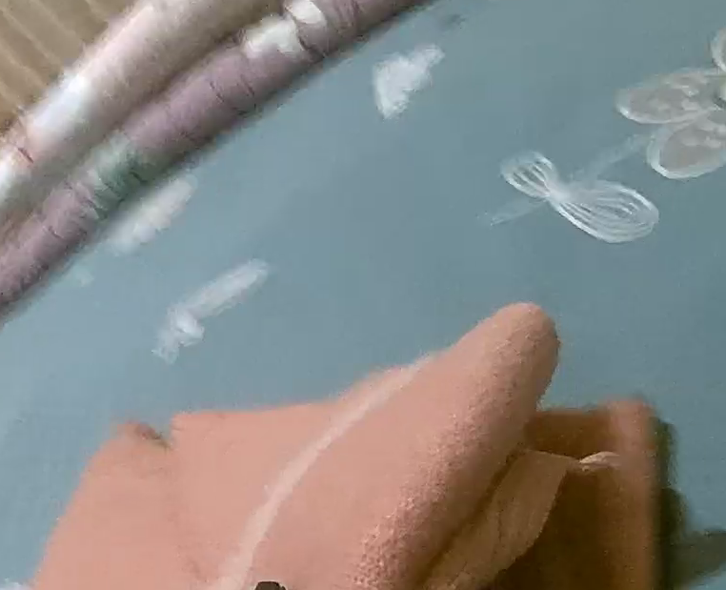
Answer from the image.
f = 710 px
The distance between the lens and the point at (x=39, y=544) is 47 centimeters.
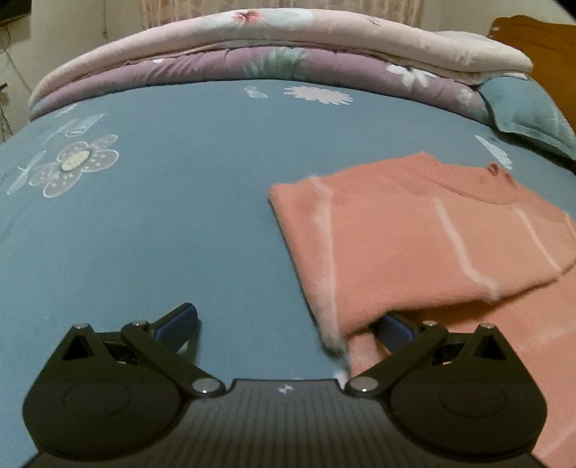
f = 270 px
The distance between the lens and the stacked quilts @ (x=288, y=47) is 55 centimeters.
